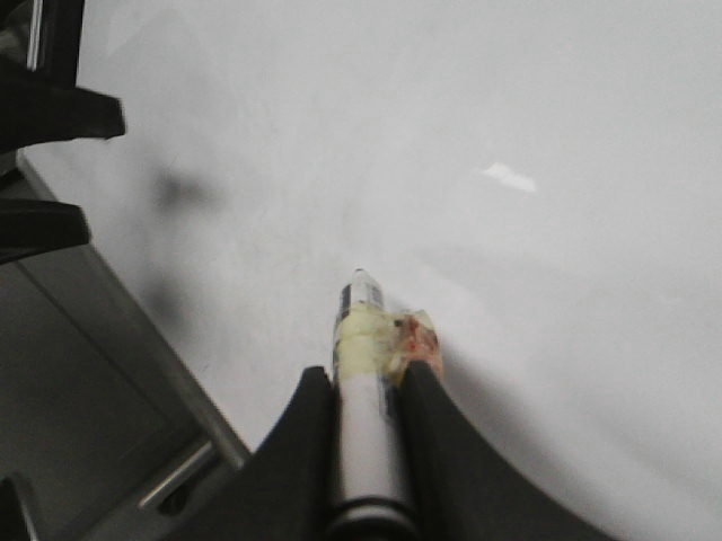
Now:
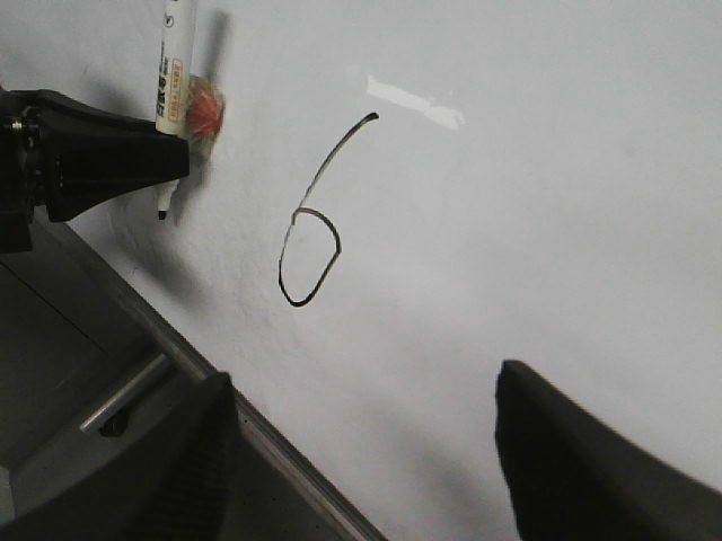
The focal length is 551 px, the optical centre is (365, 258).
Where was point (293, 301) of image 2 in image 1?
hidden
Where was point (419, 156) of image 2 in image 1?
[540, 274]
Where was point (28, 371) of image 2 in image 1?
[95, 441]
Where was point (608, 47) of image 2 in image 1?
out of view
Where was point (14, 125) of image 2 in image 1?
moved
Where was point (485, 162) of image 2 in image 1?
[632, 290]
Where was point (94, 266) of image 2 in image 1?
[164, 360]
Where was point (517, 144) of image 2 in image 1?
[677, 271]
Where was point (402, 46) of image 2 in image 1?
[519, 149]
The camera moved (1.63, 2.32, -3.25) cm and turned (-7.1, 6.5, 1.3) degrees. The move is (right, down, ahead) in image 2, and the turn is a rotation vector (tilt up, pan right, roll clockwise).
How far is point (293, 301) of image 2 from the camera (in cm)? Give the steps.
Same point in image 1: hidden, so can't triangulate
Estimated depth: about 29.5 cm
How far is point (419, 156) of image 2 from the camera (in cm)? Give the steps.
Same point in image 1: (540, 274)
Lens distortion: small
Without the rotation = (540, 274) rotated by (7.1, -6.5, -1.3) degrees = (473, 203)
Parallax in x = 473 - 419 = 54 px
Pixels from centre = 473 - 365 = 108 px
Depth = (focal length * move right - pixels from centre * move ahead) / parallax = (551 * 1.63 - 108 * (-3.25)) / 54 = (898.13 - (-351)) / 54 = 1249.13 / 54 = 23.1 cm
